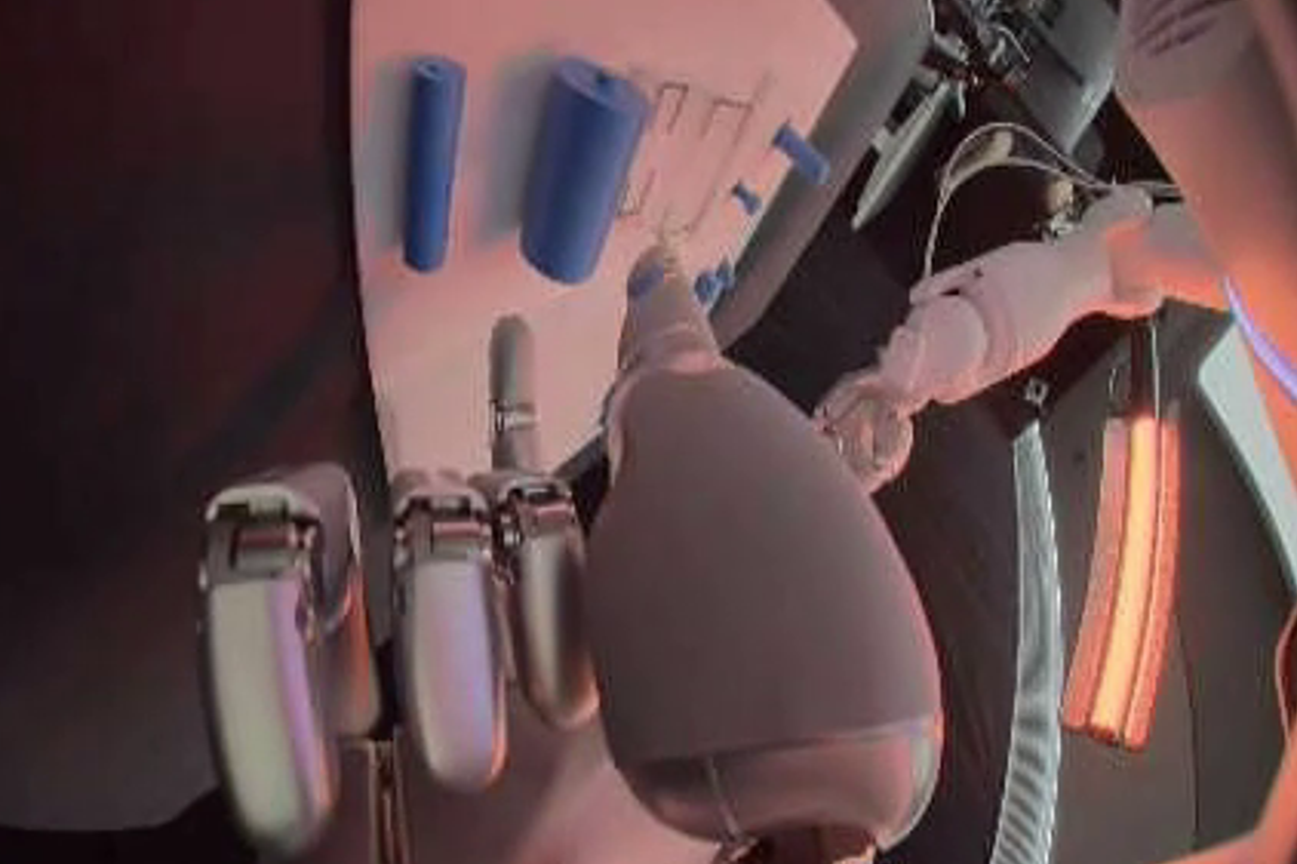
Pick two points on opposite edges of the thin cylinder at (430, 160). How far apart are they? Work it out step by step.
True span ≈ 4.8 cm
Edges: (421, 272), (439, 60)
Apparent span = √((439 - 421)² + (272 - 60)²) = 213 px
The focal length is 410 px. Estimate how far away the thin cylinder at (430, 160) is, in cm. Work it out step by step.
Depth = focal length · true span / apparent span = 410 · 4.8 / 213 = 9.2 cm
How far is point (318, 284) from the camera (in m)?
0.109
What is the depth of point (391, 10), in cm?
7.2
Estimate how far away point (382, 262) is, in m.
0.119
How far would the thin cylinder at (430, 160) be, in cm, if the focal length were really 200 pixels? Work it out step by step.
Depth = focal length · true span / apparent span = 200 · 4.8 / 213 = 4.5 cm
